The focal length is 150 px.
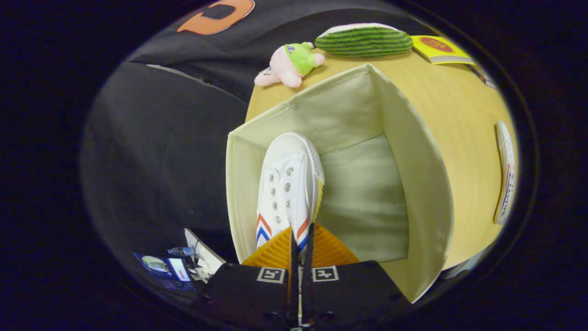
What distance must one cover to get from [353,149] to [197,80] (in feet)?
2.800

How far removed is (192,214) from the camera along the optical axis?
597mm

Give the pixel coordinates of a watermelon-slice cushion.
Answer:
(365, 41)

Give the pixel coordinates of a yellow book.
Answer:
(438,49)

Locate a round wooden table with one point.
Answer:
(455, 115)

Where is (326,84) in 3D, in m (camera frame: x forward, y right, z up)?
(0.129, 0.030, 0.098)

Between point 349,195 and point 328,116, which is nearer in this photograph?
point 328,116

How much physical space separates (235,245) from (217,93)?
2.800 ft

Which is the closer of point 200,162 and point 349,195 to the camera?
point 349,195

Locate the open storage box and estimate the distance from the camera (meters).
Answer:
(413, 184), 0.134 meters

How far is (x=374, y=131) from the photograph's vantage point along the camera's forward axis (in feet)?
0.714

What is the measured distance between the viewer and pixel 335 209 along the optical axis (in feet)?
0.832

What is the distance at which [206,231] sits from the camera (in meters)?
0.653

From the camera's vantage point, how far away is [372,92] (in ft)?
0.447

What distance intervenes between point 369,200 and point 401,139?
13.1 centimetres

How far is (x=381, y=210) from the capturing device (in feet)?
0.672

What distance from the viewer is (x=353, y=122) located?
19.2 centimetres

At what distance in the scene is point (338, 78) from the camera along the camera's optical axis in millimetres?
120

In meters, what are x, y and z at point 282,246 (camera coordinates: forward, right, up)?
(0.100, -0.012, -0.071)

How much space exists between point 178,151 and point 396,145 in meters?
0.793

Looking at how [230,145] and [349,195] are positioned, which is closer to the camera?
[230,145]
